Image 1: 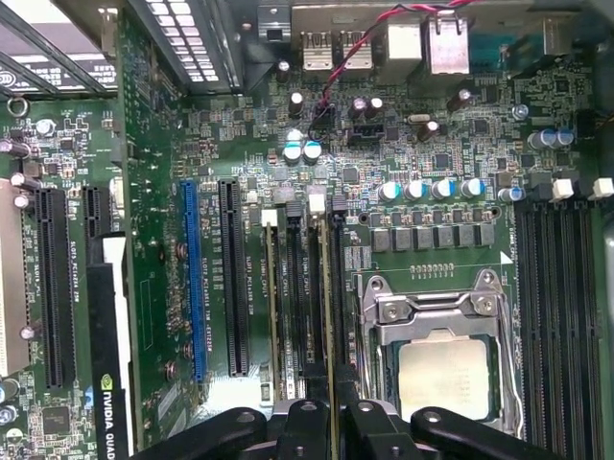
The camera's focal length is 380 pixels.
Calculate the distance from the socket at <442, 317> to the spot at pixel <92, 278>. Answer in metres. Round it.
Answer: 0.15 meters
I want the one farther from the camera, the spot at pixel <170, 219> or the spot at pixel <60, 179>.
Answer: The spot at pixel <60, 179>
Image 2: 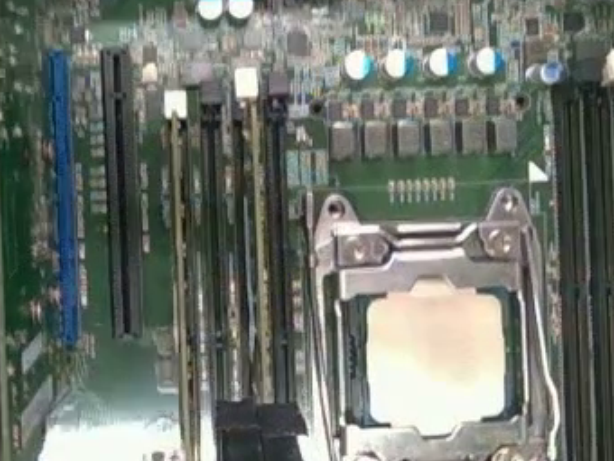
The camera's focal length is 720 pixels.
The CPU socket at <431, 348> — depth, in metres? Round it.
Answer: 0.23 meters
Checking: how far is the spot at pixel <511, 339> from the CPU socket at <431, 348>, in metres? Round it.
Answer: 0.03 meters
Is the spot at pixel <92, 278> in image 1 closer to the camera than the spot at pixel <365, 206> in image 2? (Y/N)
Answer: Y
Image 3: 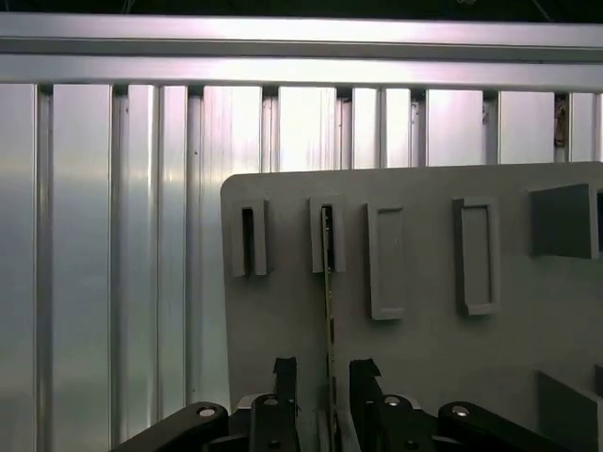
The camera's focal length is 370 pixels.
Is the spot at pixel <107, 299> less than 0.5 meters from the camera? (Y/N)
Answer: Y
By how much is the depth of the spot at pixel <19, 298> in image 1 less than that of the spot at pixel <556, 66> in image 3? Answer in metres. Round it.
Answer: 0.03 meters
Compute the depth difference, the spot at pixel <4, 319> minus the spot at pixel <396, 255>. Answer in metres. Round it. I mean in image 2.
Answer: -0.08 meters
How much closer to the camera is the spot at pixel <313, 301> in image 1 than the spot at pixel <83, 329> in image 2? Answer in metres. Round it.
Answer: 0.05 meters
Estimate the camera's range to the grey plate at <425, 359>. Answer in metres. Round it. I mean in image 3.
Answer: 0.19 meters
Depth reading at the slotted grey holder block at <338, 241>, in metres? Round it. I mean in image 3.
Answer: 0.17 meters
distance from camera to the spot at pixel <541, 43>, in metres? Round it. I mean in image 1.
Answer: 0.17 meters
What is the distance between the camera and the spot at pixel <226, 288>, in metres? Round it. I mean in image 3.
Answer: 0.19 meters
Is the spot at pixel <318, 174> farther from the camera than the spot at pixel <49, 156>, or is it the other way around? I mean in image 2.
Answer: The spot at pixel <318, 174>
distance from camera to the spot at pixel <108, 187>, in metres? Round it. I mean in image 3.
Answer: 0.20 meters
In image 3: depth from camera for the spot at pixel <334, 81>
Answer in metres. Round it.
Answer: 0.20 meters
